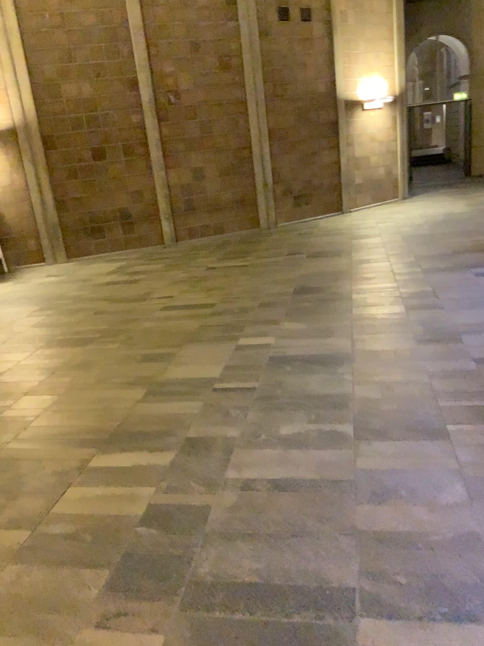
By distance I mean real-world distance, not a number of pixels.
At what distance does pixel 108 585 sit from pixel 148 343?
2684mm

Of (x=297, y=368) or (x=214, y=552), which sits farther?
(x=297, y=368)

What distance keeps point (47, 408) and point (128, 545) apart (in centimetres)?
160

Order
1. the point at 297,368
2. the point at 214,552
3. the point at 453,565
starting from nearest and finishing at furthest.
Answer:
the point at 453,565 → the point at 214,552 → the point at 297,368

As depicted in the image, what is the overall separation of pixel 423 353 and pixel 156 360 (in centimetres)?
194

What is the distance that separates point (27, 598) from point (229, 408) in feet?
4.99

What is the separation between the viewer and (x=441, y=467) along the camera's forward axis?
7.87ft

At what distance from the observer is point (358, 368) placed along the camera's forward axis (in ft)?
11.7

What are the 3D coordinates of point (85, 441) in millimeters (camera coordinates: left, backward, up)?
(868, -3000, -702)

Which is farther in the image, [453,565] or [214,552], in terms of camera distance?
[214,552]

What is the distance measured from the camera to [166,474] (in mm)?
2592

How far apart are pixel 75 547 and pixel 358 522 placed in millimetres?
1132

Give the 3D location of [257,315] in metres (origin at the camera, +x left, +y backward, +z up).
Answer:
(-0.15, -4.87, 0.00)

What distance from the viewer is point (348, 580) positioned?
184 centimetres

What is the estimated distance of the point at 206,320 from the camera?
4.89 m

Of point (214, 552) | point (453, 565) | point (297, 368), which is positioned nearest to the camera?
point (453, 565)

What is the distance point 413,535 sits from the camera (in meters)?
2.02

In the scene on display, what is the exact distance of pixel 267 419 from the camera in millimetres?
3025

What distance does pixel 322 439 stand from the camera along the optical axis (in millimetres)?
2744

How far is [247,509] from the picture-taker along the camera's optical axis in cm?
227

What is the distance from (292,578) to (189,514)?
0.57 meters

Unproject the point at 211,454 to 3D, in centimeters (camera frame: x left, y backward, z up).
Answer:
(15, -272, -70)
